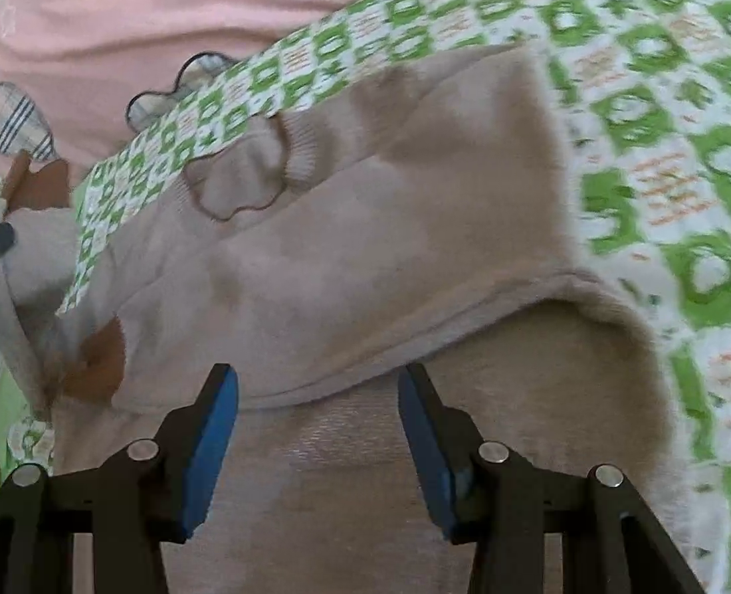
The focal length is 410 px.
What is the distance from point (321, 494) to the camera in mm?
177

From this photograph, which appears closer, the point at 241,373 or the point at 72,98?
the point at 241,373

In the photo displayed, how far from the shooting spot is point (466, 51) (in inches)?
8.99

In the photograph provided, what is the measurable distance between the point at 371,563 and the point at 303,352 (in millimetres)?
122

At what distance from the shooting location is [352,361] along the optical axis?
19.5 cm

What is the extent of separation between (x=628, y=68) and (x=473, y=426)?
21.7 cm

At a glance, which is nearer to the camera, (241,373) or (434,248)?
(434,248)

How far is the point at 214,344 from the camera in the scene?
0.26 m

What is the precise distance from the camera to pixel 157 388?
26.8 cm

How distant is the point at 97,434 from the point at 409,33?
42.3cm

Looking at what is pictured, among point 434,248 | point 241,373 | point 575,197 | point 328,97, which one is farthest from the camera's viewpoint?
point 328,97

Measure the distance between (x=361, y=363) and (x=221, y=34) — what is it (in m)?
0.42

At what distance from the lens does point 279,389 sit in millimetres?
222

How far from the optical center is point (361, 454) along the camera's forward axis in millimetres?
176

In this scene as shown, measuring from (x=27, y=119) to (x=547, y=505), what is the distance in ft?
2.52

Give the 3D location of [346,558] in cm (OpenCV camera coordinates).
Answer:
(-0.5, 10.8, 14.5)

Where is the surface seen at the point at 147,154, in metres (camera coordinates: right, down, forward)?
(-0.291, -0.191, 0.472)

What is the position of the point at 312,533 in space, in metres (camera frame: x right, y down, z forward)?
(-0.021, 0.109, 0.165)

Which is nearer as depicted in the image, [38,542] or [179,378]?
[38,542]

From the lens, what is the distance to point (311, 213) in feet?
0.85

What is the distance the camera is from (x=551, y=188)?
0.15 m

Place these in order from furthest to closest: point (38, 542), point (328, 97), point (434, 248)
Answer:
1. point (328, 97)
2. point (434, 248)
3. point (38, 542)

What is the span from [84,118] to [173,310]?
0.42 meters
